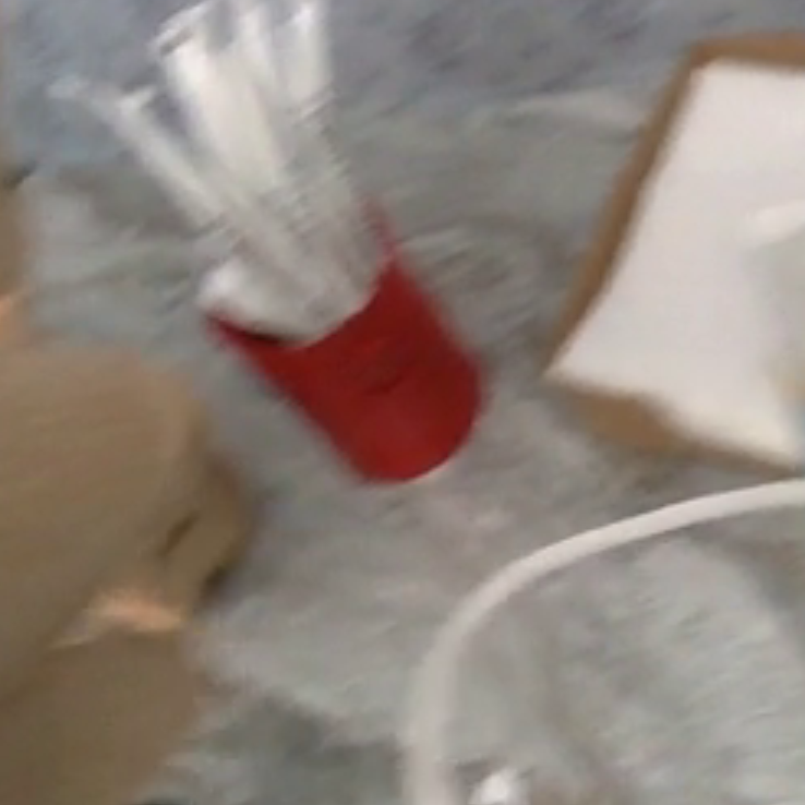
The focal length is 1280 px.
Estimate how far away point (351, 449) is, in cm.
62.9
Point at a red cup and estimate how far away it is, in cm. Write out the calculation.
Pixel: (364, 371)
Edges: (303, 413), (424, 289)
Size in pixels = sqrt((424 - 303)^2 + (413 - 289)^2) = 173 px
Actual size ≈ 8.1 cm
Distance = focal length * actual size / size in pixels = 1280 * 8.1 / 173 = 59.9 cm
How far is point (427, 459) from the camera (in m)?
0.638
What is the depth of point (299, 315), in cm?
61.3
